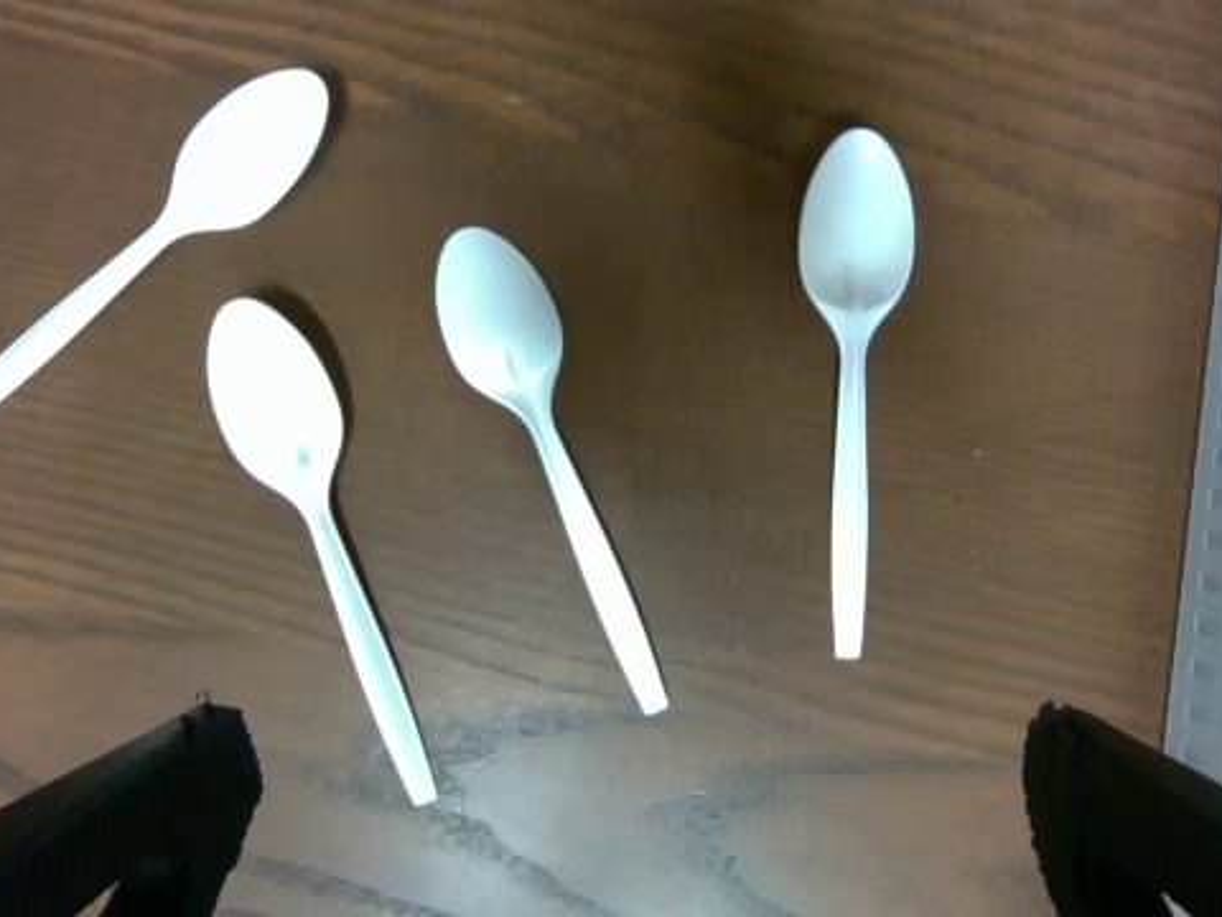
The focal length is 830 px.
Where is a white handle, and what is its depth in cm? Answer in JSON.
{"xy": [365, 640], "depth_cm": 26.5}
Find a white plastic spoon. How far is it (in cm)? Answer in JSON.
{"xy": [859, 220], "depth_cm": 26.4}
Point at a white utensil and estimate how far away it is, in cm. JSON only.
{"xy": [253, 141], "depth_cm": 26.4}
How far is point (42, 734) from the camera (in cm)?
26.3
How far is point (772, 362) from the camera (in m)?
0.274
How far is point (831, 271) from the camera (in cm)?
26.6
